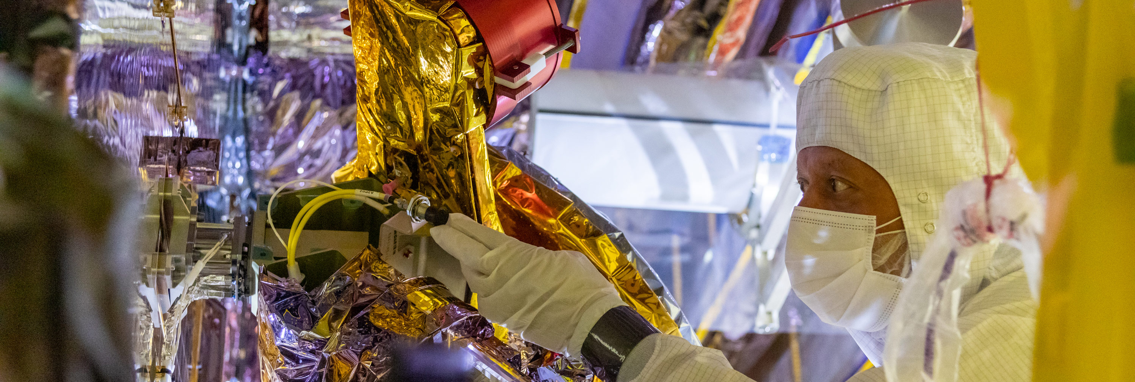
* **the white glove located at [528, 283]–point [684, 92] distance (cm):** 80.8
* **the white panel located at [650, 162]–point [512, 292] distance (cm):** 73.9
* **point [661, 120]–the white face mask located at [840, 269] distance (cm):** 71.2
